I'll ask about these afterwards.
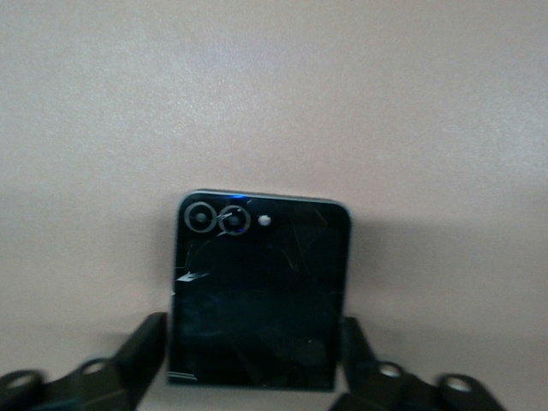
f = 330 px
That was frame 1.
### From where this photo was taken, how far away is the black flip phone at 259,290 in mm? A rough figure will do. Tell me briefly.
Depth: 133 millimeters.

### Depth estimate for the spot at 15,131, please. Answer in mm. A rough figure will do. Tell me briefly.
About 137 millimeters.

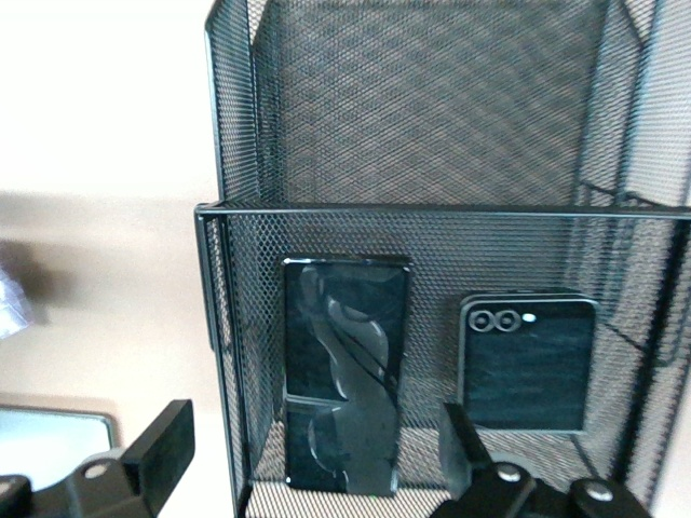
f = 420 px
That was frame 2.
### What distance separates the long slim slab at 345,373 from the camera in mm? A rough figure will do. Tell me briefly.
238 millimeters, roughly.

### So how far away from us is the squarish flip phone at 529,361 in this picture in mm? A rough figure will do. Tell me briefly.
225 millimeters or so.

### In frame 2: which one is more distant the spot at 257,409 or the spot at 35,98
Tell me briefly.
Looks like the spot at 35,98.

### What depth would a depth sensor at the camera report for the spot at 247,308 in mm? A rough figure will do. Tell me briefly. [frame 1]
Estimated at 134 millimeters.

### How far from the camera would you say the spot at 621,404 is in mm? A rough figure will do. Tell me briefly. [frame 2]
Close to 256 millimeters.

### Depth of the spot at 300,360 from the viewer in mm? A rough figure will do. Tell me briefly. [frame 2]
238 millimeters.

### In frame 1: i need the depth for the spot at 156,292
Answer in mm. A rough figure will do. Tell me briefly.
147 millimeters or so.

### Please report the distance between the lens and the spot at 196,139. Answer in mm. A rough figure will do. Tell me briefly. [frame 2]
342 millimeters, roughly.

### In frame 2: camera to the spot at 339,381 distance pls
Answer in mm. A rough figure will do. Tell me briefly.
Maybe 240 millimeters.

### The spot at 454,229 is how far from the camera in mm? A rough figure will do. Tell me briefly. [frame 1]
152 millimeters.

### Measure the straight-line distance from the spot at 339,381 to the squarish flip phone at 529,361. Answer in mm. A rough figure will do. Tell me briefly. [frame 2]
Estimated: 105 millimeters.

